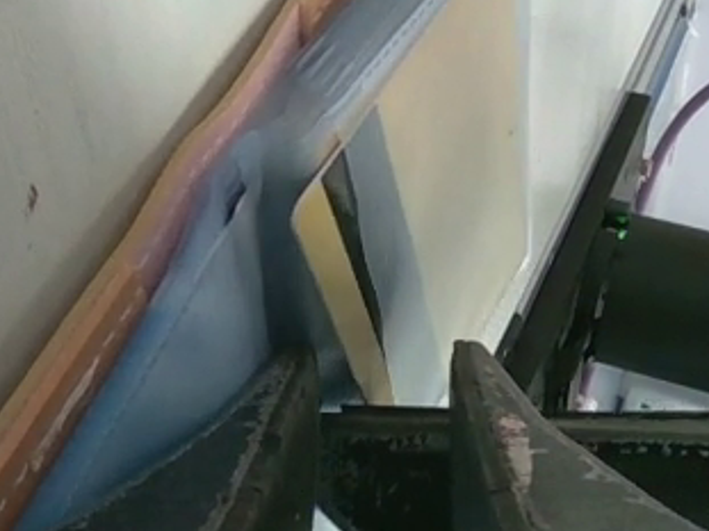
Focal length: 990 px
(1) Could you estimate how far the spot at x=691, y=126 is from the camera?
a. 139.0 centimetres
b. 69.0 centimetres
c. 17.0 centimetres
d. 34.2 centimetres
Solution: b. 69.0 centimetres
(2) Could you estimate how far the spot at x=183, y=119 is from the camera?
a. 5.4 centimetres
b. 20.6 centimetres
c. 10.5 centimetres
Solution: c. 10.5 centimetres
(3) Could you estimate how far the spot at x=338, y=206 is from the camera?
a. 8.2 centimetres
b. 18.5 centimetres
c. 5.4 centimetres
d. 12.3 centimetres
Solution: d. 12.3 centimetres
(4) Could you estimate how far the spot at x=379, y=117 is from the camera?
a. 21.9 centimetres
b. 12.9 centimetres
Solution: b. 12.9 centimetres
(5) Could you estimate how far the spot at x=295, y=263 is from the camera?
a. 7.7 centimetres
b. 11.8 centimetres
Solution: b. 11.8 centimetres
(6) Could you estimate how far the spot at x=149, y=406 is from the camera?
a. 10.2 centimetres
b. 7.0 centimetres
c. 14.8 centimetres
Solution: a. 10.2 centimetres
